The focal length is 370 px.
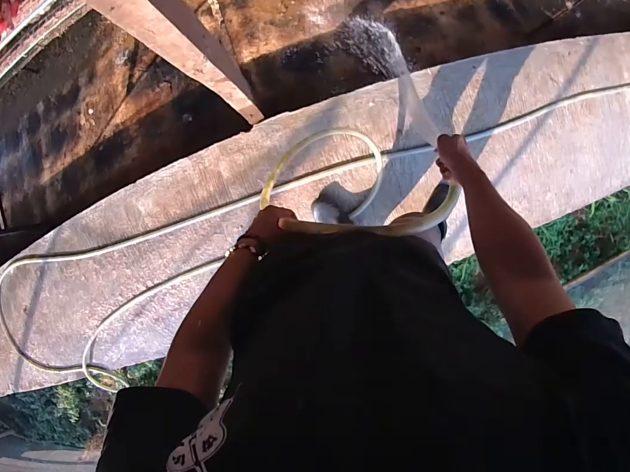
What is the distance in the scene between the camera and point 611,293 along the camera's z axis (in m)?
1.640

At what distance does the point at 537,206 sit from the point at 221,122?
5.164 feet

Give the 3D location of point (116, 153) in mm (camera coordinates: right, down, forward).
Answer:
(-1103, -450, 1771)

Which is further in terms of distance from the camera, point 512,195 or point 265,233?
point 512,195

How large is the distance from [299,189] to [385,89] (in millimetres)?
497

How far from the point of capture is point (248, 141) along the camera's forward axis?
4.299ft

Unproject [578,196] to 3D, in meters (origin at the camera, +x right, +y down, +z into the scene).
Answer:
(1.156, -0.172, 1.297)

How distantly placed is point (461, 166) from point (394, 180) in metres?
0.813

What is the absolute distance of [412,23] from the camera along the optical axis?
1.630 metres

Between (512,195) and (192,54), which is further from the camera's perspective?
(512,195)

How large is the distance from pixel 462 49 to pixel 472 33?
125mm

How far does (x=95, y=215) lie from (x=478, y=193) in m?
1.517

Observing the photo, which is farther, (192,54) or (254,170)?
(254,170)

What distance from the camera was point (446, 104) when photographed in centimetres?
127.0

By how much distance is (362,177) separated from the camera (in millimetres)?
1312

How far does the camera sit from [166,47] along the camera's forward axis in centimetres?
52.4

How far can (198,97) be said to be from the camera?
5.738 ft

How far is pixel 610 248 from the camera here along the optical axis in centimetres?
181.1

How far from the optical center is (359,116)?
1.281 metres

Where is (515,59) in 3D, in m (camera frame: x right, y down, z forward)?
(0.789, -0.709, 1.175)

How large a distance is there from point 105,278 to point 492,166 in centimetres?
174.1
